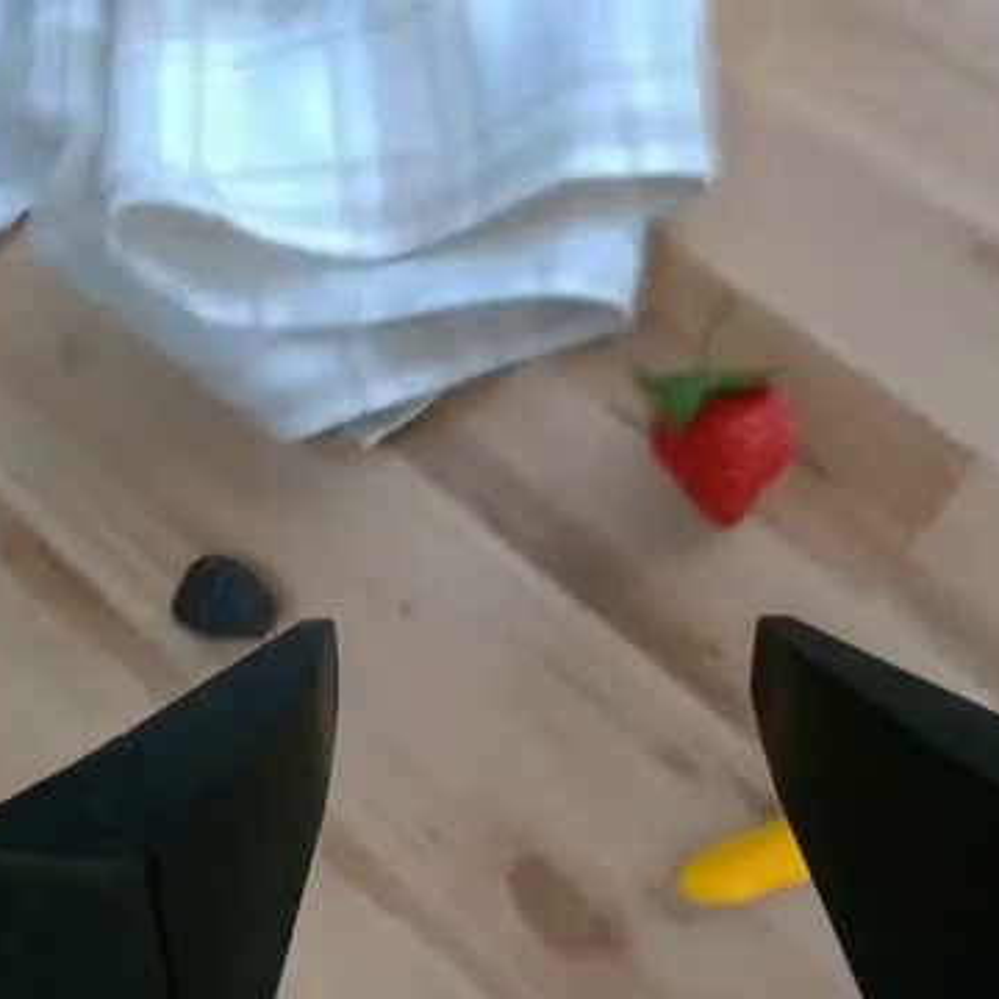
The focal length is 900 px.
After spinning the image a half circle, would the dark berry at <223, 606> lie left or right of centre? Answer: right
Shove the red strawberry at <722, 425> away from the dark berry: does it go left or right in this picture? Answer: right
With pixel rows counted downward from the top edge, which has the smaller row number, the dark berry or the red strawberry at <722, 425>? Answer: the red strawberry
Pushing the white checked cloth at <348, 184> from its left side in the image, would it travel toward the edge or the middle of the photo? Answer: the middle
